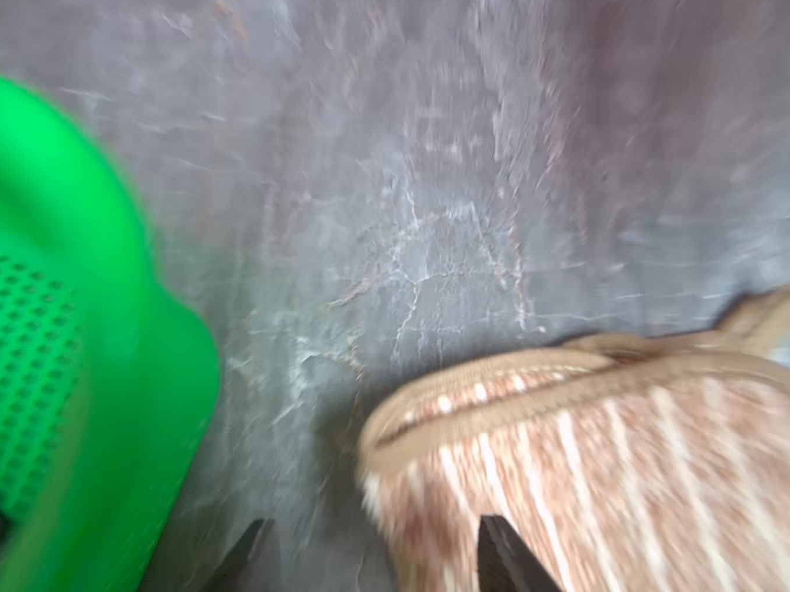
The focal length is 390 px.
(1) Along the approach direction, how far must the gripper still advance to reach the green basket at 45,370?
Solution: 0.088 meters
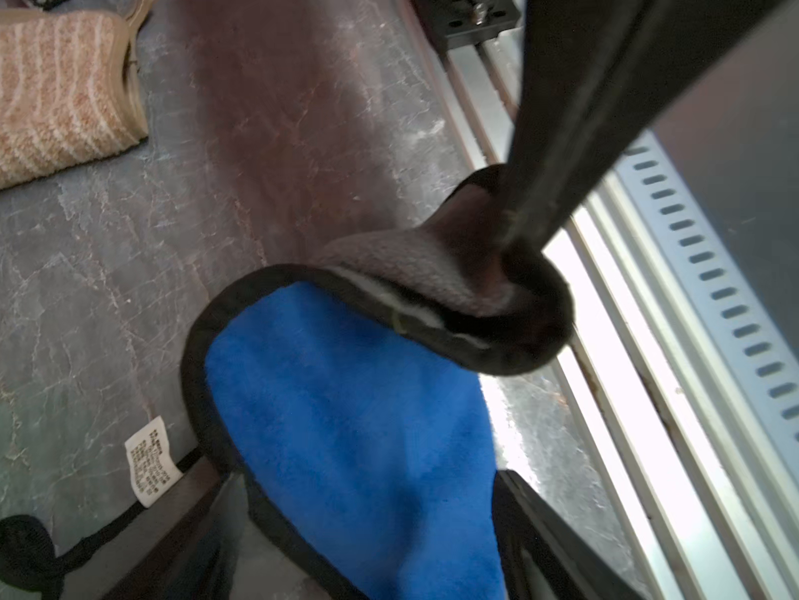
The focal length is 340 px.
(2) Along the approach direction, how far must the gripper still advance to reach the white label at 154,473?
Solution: 0.051 meters
